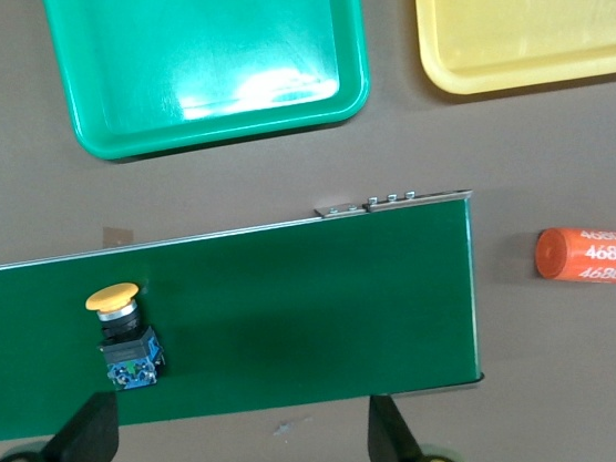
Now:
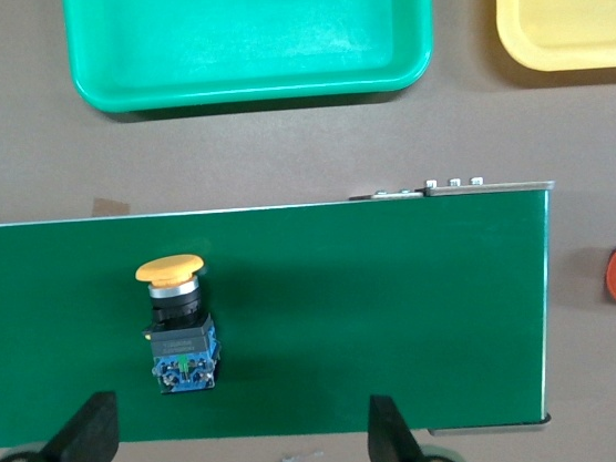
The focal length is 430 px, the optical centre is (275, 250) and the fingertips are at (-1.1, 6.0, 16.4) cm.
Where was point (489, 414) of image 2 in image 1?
[430, 379]
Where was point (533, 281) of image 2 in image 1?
[460, 273]
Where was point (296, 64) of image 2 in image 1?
[259, 103]
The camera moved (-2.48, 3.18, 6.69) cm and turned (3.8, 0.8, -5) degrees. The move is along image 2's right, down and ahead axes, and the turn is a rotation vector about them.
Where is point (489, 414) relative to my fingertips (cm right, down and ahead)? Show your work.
Same point in image 1: (430, 379)
Lens distortion: small
Without the rotation = (430, 379) rotated by (-3.8, -0.8, 5) degrees = (414, 423)
Disparity in x = 414 - 489 = -75 px
Pixels from centre = 414 - 275 = 139 px
Depth = (focal length × move right - pixels from centre × move ahead) / disparity = (430 × (-2.48) - 139 × 6.69) / (-75) = (-1066.4 - 929.91) / (-75) = -1996.31 / (-75) = 26.6 cm
Right of the camera ≈ 13.3 cm
Down from the camera ≈ 10.3 cm
Offset = (right, down, depth) - fingertips = (13.3, 10.3, 26.6) - (-1.1, 6.0, 16.4) = (14.4, 4.3, 10.2) cm
Between the fingers? no
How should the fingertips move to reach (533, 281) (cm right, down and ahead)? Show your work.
Same point in image 1: (460, 273)
Lens distortion: small
Without the rotation = (460, 273) rotated by (-3.8, -0.8, 5) degrees = (450, 317)
Disparity in x = 450 - 533 = -83 px
Pixels from centre = 450 - 275 = 175 px
Depth = (focal length × move right - pixels from centre × move ahead) / disparity = (430 × (-2.48) - 175 × 6.69) / (-83) = (-1066.4 - 1170.75) / (-83) = -2237.15 / (-83) = 27.0 cm
Right of the camera ≈ 16.4 cm
Down from the camera ≈ 2.0 cm
Offset = (right, down, depth) - fingertips = (16.4, 2.0, 27.0) - (-1.1, 6.0, 16.4) = (17.5, -4.0, 10.6) cm
Between the fingers? no
